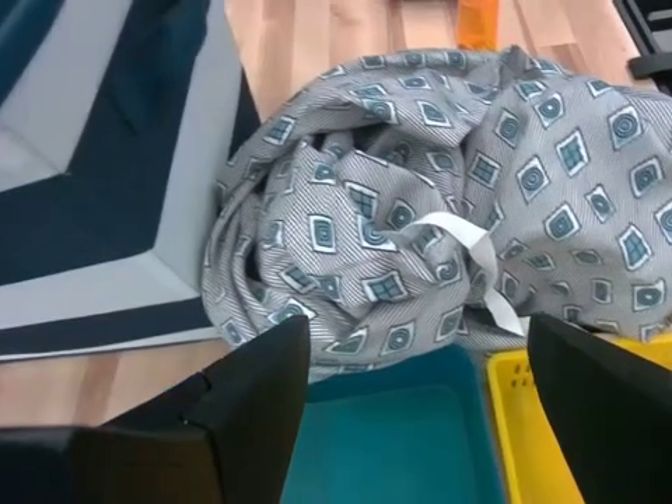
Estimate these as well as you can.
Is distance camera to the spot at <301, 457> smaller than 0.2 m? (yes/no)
No.
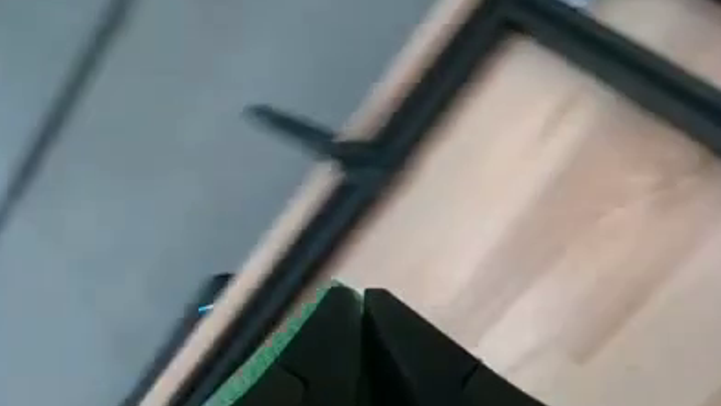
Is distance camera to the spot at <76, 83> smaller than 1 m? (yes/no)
No.
